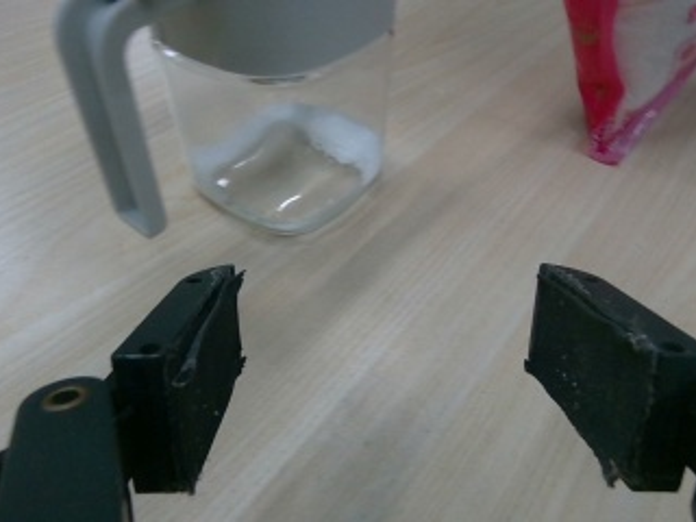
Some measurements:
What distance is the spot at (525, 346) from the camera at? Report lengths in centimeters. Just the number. 15.6
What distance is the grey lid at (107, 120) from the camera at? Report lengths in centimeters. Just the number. 12.5
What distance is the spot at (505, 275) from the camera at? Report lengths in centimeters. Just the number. 17.7
